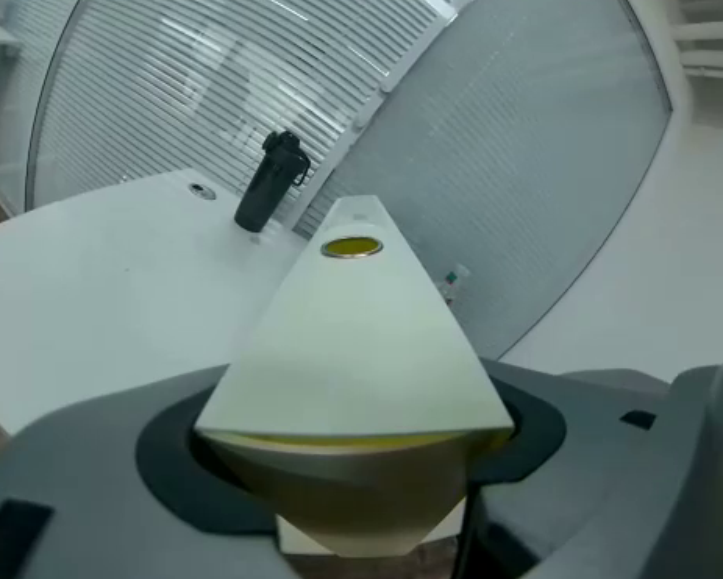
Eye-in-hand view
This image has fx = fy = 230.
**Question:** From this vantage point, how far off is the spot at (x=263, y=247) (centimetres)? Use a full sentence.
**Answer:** Looking through the camera, the spot at (x=263, y=247) is about 45.5 cm away.

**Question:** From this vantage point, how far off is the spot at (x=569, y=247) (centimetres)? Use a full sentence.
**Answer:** Looking through the camera, the spot at (x=569, y=247) is about 77.6 cm away.

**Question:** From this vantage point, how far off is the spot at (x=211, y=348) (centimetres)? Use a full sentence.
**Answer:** Looking through the camera, the spot at (x=211, y=348) is about 23.4 cm away.

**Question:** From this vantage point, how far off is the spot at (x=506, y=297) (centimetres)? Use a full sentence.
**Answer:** Looking through the camera, the spot at (x=506, y=297) is about 85.3 cm away.

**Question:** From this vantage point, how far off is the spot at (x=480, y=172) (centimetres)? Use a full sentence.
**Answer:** Looking through the camera, the spot at (x=480, y=172) is about 59.0 cm away.

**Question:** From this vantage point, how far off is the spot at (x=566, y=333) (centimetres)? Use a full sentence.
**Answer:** Looking through the camera, the spot at (x=566, y=333) is about 84.7 cm away.

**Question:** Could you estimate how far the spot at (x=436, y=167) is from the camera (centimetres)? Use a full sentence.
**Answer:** The spot at (x=436, y=167) is at a depth of 57.3 cm.

